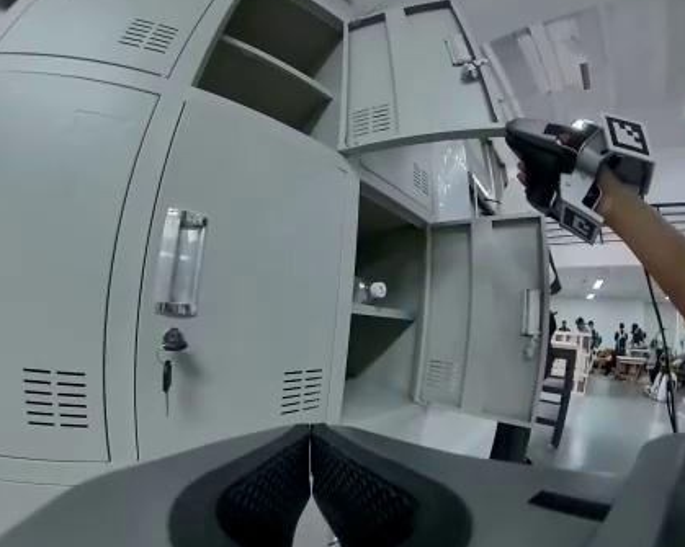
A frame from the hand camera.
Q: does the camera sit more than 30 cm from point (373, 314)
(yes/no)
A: yes
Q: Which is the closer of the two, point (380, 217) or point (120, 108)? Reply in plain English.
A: Point (120, 108) is closer.
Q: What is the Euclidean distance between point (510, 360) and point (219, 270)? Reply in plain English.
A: ~54.2 cm
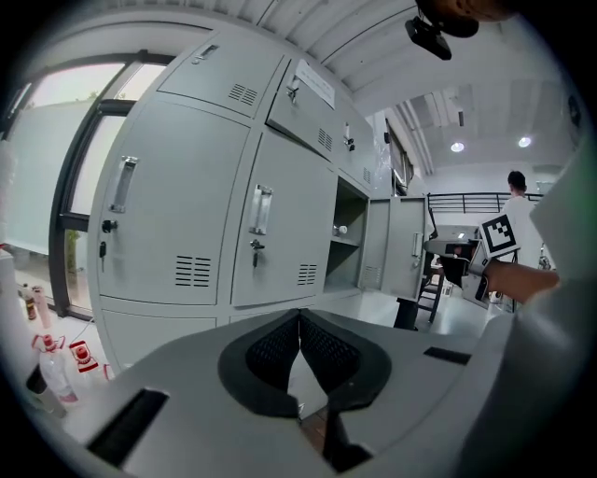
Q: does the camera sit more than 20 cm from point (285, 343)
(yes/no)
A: no
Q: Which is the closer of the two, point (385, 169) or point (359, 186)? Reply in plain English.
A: Point (359, 186) is closer.
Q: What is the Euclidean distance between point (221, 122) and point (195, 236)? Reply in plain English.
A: ~26.4 cm
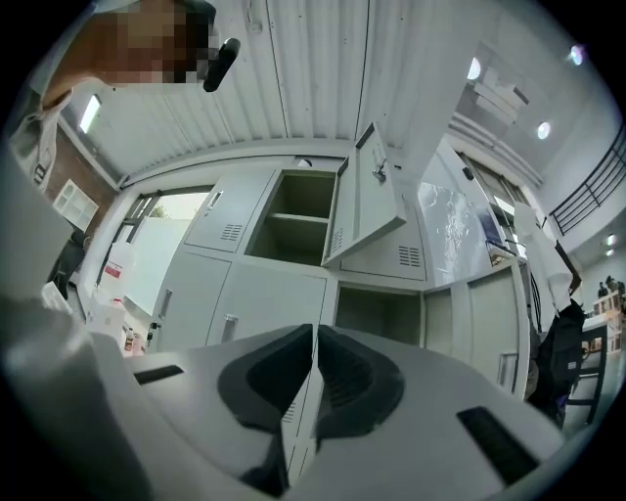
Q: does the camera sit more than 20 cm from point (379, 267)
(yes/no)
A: yes
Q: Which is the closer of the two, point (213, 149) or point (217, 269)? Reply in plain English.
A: Point (217, 269) is closer.
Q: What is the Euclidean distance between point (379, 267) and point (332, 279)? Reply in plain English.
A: ~13.9 cm
